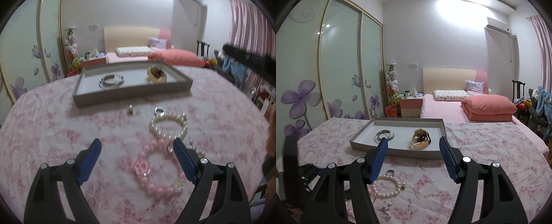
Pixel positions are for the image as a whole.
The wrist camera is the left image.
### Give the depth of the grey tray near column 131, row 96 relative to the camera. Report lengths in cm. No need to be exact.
About 25 cm from the camera.

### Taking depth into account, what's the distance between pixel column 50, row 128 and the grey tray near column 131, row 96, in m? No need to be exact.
About 0.20 m, straight-line.

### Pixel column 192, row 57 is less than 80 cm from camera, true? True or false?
false

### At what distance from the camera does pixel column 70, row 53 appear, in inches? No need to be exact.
It's about 56 in away.

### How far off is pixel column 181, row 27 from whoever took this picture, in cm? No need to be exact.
Pixel column 181, row 27 sits about 181 cm away.

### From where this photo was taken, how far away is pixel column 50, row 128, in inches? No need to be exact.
Roughly 7 in.

